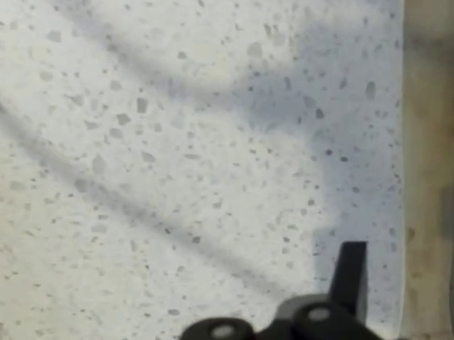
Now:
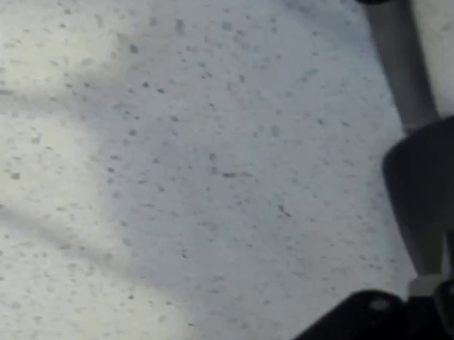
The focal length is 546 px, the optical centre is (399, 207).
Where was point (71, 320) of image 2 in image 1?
out of view
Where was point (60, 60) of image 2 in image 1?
[249, 127]
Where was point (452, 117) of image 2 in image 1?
out of view
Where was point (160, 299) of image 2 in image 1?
out of view
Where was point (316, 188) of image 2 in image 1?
out of view
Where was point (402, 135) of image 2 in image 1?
out of view
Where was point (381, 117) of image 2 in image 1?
out of view
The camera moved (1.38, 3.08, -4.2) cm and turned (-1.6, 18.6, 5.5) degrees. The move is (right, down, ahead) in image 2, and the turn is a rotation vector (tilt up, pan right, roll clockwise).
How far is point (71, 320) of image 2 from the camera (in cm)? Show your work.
Same point in image 1: out of view, so can't triangulate
Estimated depth ≈ 25.1 cm
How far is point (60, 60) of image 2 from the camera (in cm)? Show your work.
Same point in image 1: (249, 127)
Lens distortion: small
Without the rotation = (249, 127) rotated by (1.6, -18.6, -5.5) degrees = (21, 123)
Shift in y = 123 - 60 = 63 px
Pixels from centre = 123 - 207 = -84 px
Depth = (focal length · move down - pixels from centre · move ahead) / shift = (546 · 3.08 - (-84) · (-4.2)) / 63 = (1681.68 - 352.8) / 63 = 1328.88 / 63 = 21.1 cm
